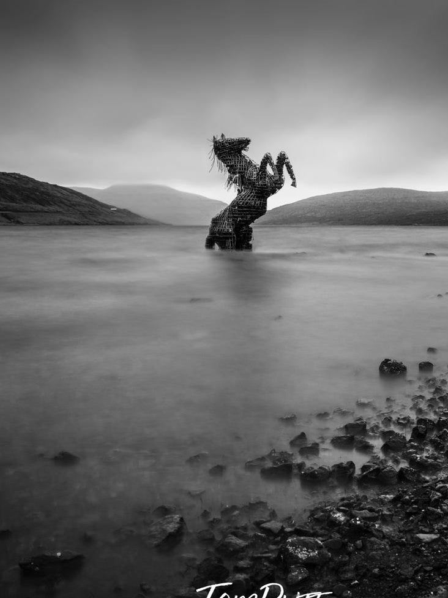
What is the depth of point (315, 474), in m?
3.99
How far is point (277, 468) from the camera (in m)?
4.09
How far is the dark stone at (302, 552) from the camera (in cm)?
298.6
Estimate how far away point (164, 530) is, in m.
3.29
